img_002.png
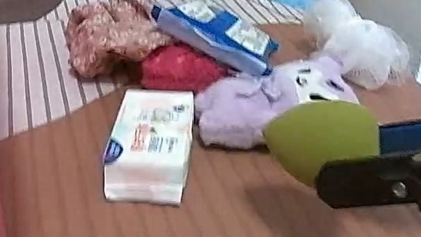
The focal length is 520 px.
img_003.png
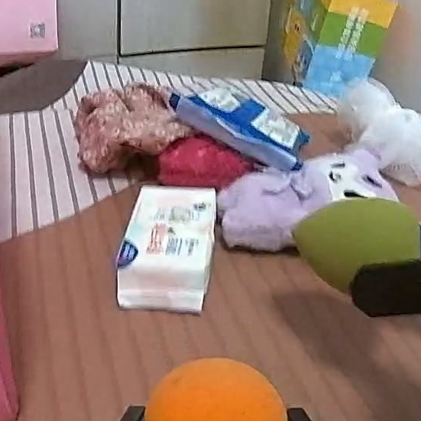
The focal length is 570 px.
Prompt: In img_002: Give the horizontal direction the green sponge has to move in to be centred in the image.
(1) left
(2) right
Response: 1

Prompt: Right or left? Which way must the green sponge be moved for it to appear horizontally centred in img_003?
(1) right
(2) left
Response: 2

